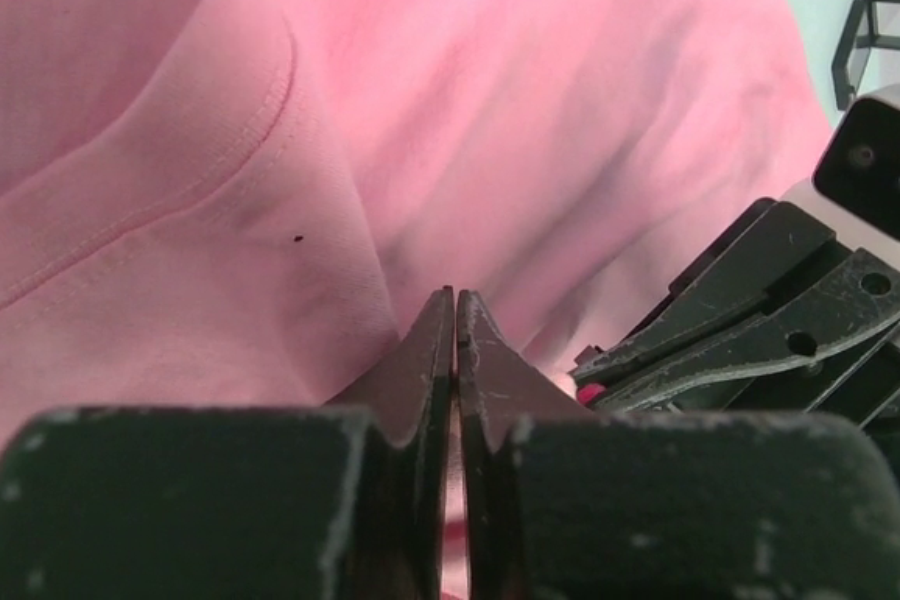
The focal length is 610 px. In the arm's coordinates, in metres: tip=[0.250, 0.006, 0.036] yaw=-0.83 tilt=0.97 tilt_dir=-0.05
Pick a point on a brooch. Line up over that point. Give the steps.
Brooch: at (589, 391)
Going straight down, the gripper lands at: (388, 280)
Offset right in the image ≈ 0.019 m
Offset up in the image ≈ -0.021 m
Image right, in the arm's axes = (cos(yaw), sin(yaw)) = (cos(-0.83), sin(-0.83)) = (0.675, -0.738)
Image up, in the arm's axes = (-sin(yaw), cos(yaw)) = (0.738, 0.675)
Move = offset right × image right + offset up × image up = 0.019 × (0.675, -0.738) + (-0.021) × (0.738, 0.675) = (-0.003, -0.028) m
Target = tip + move = (0.250, 0.006) + (-0.003, -0.028) = (0.247, -0.022) m
Length of the move = √((-0.003)² + (-0.028)²) = 0.028 m
Lined up before the move (within 0.02 m)? 0.028 ≥ 0.02, so no
